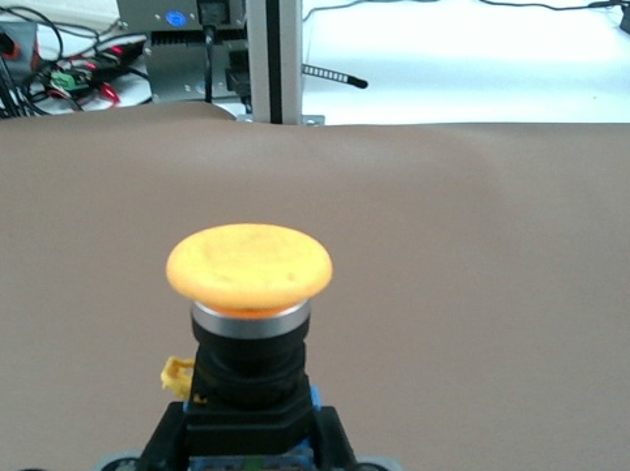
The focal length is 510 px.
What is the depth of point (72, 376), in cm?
24.7
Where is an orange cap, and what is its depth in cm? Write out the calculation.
Position in the image: (247, 269)
Endpoints: (166, 270), (332, 270)
Apparent span = 332 − 166 = 166 px
True span ≈ 4.0 cm
Depth = focal length × true span ÷ apparent span = 510 × 4.0 ÷ 166 = 12.3 cm
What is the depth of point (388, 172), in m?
0.384
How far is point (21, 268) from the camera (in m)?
0.311
